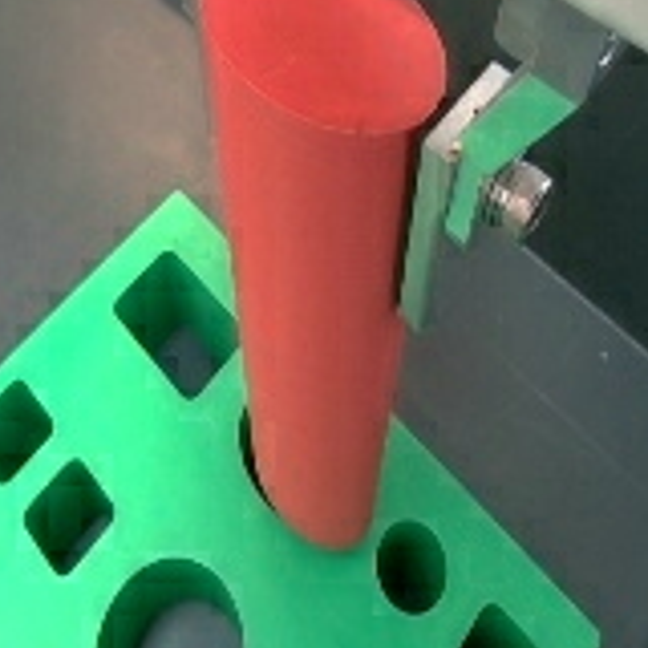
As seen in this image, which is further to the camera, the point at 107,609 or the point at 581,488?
the point at 581,488

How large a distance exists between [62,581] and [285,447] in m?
0.11

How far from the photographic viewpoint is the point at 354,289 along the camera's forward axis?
0.438 feet

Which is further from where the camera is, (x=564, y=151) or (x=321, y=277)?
(x=564, y=151)

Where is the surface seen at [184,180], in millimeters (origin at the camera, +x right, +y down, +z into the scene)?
(-83, -64, 370)

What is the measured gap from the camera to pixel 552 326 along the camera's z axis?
346 millimetres

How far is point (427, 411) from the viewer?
0.32 m

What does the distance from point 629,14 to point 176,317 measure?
10.83 inches

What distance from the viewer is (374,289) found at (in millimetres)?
136

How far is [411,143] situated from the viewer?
114 mm

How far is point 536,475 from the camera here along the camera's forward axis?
311mm

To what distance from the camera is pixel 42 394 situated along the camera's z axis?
257mm

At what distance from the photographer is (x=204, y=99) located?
397 millimetres

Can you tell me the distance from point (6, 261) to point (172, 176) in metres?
0.10

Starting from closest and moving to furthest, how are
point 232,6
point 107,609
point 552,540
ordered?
point 232,6 → point 107,609 → point 552,540

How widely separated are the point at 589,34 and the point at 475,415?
9.58 inches

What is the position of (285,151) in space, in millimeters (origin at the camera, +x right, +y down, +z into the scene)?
(-7, -23, 113)

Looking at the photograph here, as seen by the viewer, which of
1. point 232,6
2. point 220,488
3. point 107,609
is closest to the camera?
point 232,6

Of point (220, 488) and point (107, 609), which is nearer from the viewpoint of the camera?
point (107, 609)

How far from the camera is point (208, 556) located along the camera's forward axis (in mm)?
235

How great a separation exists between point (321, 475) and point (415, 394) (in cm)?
15.2

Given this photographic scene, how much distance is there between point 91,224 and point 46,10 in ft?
0.49

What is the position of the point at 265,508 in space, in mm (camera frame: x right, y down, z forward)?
(-23, 54, 245)
